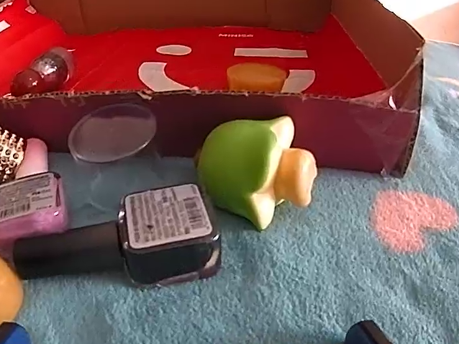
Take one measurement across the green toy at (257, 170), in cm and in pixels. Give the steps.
True size ≈ 3.8 cm
Edge pixels: (230, 122), (276, 205)
Apparent size = sqrt((276 - 230)^2 + (205 - 122)^2) = 95 px
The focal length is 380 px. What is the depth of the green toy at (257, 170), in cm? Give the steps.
Depth = focal length * true size / apparent size = 380 * 3.8 / 95 = 15.2 cm
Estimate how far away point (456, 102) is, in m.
0.244
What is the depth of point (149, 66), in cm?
28.9
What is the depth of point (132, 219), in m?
0.135
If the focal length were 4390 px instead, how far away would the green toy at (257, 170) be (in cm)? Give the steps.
Depth = focal length * true size / apparent size = 4390 * 3.8 / 95 = 175.6 cm
